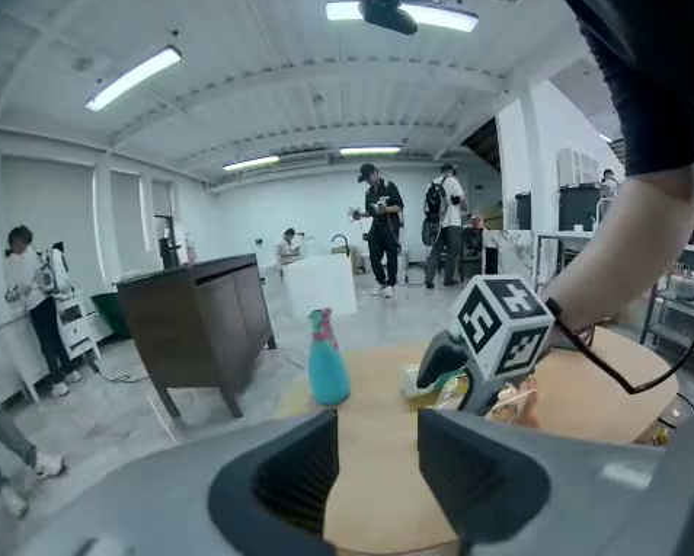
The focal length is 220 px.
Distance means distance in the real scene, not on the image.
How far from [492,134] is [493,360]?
440.9cm

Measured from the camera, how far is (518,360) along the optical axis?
151mm

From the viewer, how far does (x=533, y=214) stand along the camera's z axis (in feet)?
6.259

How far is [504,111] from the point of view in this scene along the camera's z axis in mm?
2304

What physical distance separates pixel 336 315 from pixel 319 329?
1885mm

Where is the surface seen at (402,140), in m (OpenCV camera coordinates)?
(0.957, -2.584, 3.711)

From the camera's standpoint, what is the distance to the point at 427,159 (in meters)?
4.534

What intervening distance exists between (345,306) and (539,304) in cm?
214.3

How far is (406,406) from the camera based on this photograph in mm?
347

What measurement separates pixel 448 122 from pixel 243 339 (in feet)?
14.474

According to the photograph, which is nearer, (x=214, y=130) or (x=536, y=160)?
(x=536, y=160)

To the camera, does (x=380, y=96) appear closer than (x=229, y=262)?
No

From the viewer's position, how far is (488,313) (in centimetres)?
15.8

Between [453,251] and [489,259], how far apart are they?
21.53 inches

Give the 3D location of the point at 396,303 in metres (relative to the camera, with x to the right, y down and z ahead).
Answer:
(0.549, 0.282, 2.392)

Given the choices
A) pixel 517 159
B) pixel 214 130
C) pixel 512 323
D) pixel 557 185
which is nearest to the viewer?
pixel 512 323

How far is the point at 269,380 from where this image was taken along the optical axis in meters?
1.206

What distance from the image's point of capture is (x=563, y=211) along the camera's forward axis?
165.7cm

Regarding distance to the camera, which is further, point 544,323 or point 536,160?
point 536,160

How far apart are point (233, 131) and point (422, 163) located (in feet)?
12.260

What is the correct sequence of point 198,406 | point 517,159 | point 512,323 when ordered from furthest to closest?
point 517,159 > point 198,406 > point 512,323

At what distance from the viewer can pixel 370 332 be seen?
1.731m

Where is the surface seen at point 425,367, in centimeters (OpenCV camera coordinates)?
(10.7, 12.3, 27.4)
